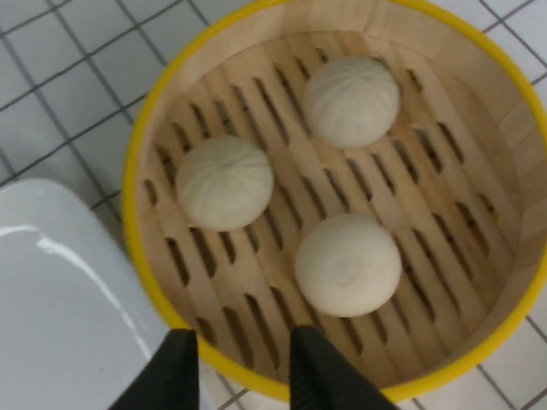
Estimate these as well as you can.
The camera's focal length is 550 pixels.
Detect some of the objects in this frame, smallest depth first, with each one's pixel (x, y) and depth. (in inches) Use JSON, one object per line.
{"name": "white dumpling", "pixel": [348, 265], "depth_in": 10.2}
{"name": "white dumpling", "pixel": [224, 183], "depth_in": 11.0}
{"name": "white dumpling", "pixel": [352, 102], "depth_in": 11.2}

